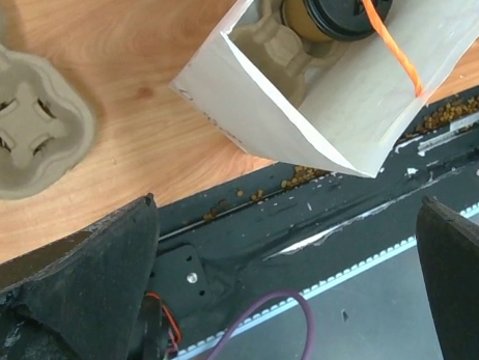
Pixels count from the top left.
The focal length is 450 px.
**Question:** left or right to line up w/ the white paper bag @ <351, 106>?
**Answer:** Right.

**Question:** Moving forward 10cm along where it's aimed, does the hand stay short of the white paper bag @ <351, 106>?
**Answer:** Yep.

